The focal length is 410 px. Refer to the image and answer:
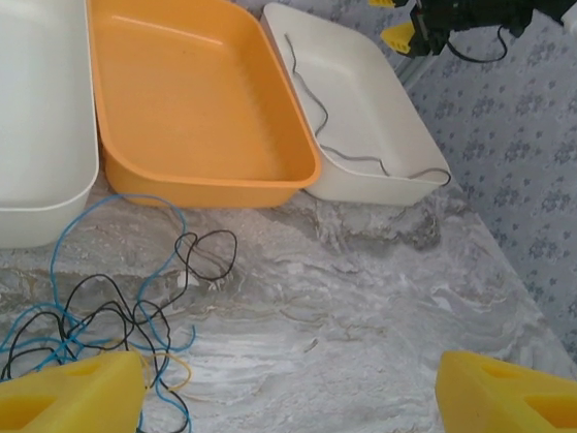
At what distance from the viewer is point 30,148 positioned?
1.300 ft

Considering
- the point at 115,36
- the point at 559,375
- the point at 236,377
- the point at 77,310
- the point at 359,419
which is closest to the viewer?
the point at 77,310

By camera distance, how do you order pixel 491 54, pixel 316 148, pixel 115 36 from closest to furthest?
pixel 316 148 → pixel 115 36 → pixel 491 54

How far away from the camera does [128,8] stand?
556 mm

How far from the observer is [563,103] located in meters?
0.70

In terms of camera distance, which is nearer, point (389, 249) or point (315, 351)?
point (315, 351)

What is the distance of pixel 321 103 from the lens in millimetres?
702

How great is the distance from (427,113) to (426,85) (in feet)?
0.20

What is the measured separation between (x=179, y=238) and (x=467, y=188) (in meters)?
0.65

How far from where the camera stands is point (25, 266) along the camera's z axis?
0.34 metres

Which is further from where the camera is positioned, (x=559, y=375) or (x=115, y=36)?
(x=559, y=375)

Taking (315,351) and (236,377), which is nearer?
(236,377)

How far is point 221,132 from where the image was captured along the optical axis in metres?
0.54

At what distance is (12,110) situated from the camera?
1.350ft

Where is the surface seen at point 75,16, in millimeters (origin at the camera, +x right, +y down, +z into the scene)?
(-250, -235, 470)

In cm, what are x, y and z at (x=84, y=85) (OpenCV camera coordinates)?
(-20.6, -13.2, 40.5)

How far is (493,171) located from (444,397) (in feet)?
2.66

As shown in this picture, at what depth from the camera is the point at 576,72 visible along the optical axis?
0.68m

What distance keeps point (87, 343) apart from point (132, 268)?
80 millimetres

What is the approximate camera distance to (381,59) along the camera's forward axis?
0.76 m

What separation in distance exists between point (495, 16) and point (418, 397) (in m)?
0.45

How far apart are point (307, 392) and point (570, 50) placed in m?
0.71

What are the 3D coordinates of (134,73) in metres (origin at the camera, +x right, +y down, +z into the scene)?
(-0.199, -0.184, 0.522)
